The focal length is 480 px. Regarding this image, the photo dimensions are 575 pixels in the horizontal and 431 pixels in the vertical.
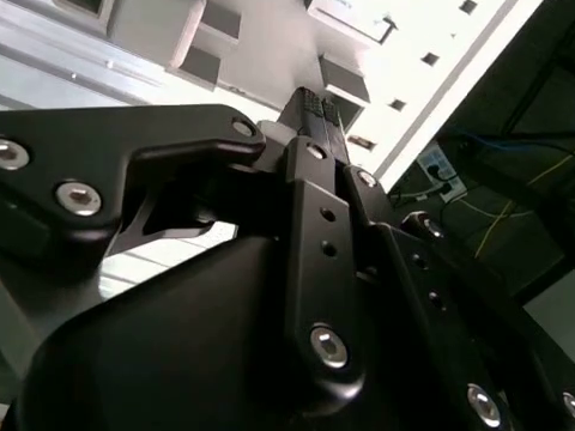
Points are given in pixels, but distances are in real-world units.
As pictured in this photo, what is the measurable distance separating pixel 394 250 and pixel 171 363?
58 mm

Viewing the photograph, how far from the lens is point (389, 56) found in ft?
1.067

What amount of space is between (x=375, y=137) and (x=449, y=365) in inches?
12.14

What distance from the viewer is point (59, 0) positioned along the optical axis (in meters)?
0.251

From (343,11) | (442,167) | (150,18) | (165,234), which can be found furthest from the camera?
(442,167)

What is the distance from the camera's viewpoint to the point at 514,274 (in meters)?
1.757

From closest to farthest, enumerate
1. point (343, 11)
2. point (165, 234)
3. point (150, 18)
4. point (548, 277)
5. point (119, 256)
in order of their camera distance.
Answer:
point (165, 234)
point (150, 18)
point (343, 11)
point (119, 256)
point (548, 277)

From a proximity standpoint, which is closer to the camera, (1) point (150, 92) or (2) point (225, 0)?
(2) point (225, 0)

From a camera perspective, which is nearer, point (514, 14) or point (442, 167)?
point (514, 14)

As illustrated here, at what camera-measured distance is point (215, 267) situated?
0.083 metres

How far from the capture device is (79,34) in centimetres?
30.8

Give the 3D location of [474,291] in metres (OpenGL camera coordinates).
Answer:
(0.045, -0.018, -0.114)

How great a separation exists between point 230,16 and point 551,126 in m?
1.309

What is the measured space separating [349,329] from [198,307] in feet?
0.079

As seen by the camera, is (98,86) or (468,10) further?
(98,86)

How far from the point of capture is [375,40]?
11.99 inches

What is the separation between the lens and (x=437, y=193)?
58.97 inches

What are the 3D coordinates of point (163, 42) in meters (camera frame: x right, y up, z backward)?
(-0.045, 0.062, -0.169)

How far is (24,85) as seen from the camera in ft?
1.080

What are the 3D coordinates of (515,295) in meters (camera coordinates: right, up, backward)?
(0.866, -0.302, -1.825)

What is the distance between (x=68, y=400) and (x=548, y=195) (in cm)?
167.9

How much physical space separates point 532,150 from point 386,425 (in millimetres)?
1505

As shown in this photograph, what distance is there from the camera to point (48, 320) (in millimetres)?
69
